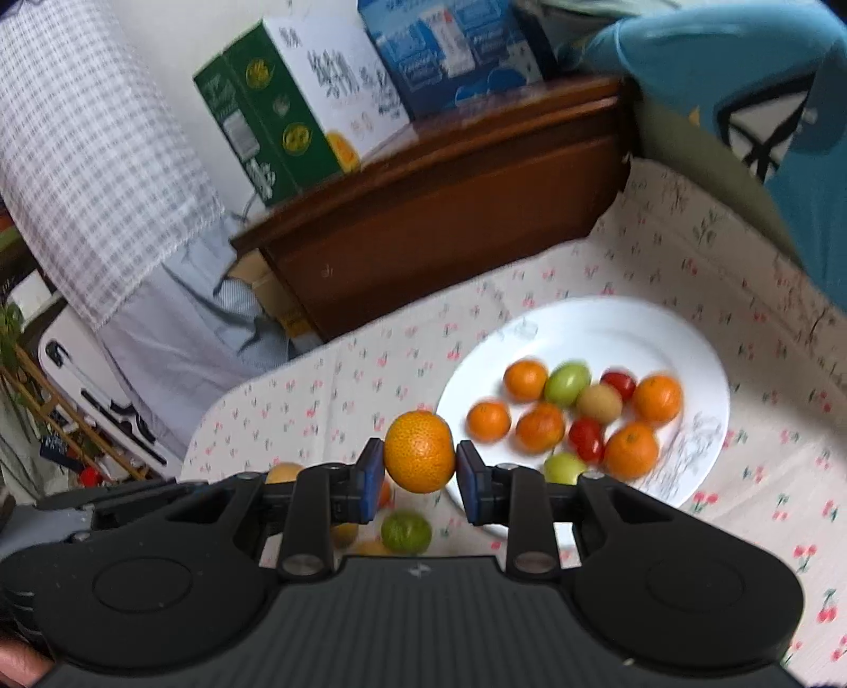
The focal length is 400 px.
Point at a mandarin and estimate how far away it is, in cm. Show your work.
Pixel: (419, 451)
Edge pixels: (419, 409), (419, 494)
Size in the image = 494 - 409 = 85 px
Actual size ~ 3.1 cm
Depth = focal length * actual size / size in the image = 400 * 3.1 / 85 = 14.6 cm
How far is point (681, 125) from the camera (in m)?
0.225
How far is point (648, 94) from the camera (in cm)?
25.7
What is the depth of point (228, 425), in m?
0.433
